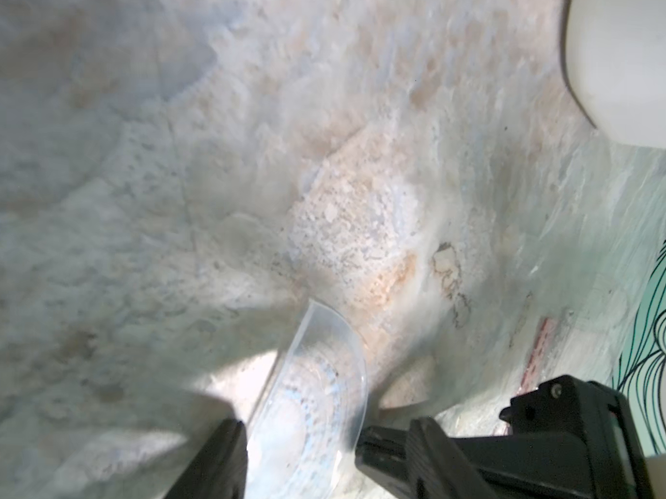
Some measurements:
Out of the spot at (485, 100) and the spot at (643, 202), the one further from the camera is the spot at (643, 202).
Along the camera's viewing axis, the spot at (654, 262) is 56.3 cm out.
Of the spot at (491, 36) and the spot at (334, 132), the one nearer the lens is the spot at (334, 132).
